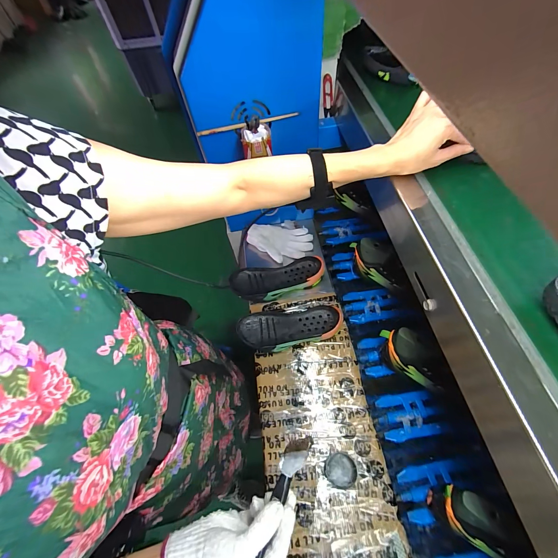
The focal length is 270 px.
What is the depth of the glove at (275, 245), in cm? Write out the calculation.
Endpoints: (246, 241), (312, 236)
Physical span ≈ 20.4 cm
Span in pixels = sqrt((312 - 246)^2 + (241 - 236)^2) = 66 px
Depth = focal length * physical span / span in pixels = 270 * 20.4 / 66 = 83.5 cm
